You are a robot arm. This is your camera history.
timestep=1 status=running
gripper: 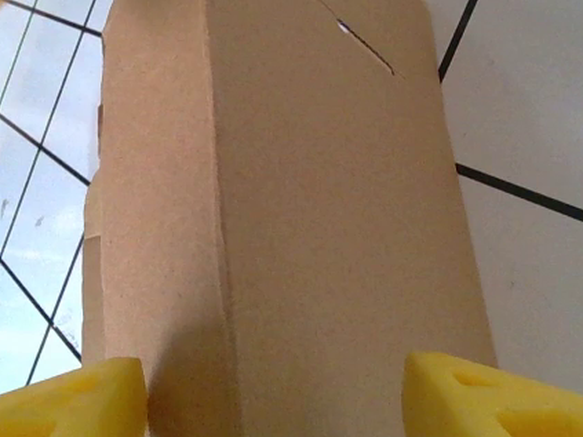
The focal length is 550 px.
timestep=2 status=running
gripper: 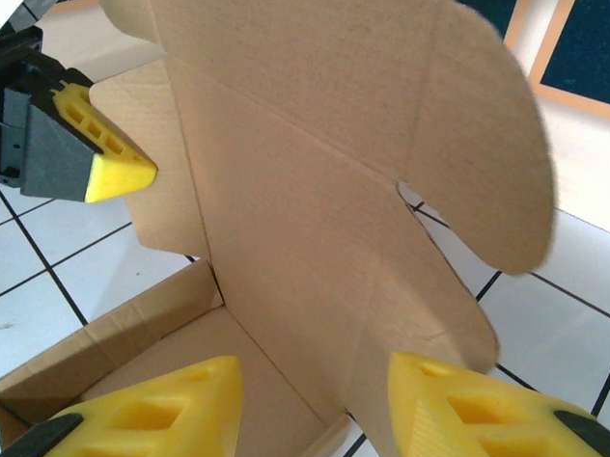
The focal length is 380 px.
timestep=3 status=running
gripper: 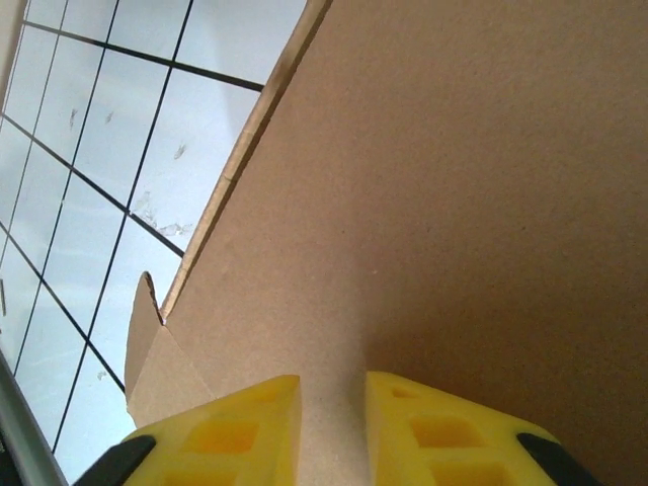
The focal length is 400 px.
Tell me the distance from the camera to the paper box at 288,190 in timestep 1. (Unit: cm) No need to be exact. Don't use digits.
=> eleven centimetres
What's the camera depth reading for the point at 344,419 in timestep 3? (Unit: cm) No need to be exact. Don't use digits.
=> ten centimetres
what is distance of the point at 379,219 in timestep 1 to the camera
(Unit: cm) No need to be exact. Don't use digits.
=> fourteen centimetres
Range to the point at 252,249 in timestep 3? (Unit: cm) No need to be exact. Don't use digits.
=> twelve centimetres
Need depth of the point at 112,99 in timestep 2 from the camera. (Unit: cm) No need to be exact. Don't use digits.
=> twenty centimetres
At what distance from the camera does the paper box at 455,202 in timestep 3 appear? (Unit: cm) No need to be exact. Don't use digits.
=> nine centimetres
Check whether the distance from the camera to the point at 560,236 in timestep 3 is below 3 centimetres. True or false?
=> false
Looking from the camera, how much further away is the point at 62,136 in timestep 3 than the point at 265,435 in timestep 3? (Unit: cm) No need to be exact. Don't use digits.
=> twenty-seven centimetres
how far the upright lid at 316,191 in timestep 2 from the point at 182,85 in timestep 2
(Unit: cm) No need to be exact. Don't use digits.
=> ten centimetres
